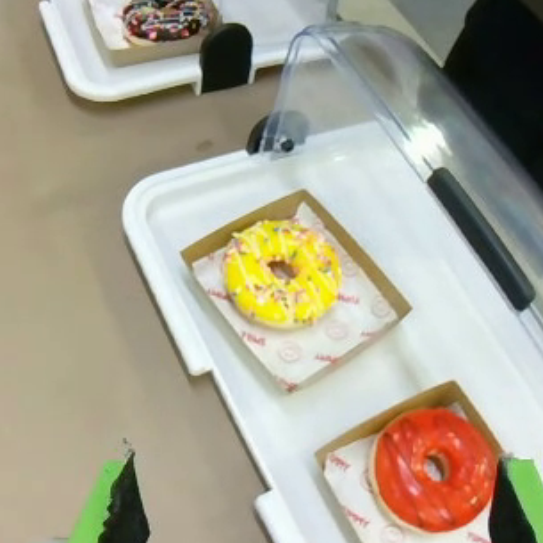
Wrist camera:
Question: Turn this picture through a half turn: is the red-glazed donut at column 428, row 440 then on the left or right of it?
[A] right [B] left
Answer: [B] left

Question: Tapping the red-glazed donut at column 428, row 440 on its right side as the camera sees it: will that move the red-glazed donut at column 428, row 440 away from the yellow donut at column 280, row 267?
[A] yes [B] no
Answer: [B] no

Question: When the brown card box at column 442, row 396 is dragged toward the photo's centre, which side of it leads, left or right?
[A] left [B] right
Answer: [A] left

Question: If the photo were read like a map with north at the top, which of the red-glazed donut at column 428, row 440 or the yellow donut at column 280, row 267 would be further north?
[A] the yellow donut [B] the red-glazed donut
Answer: [A] the yellow donut

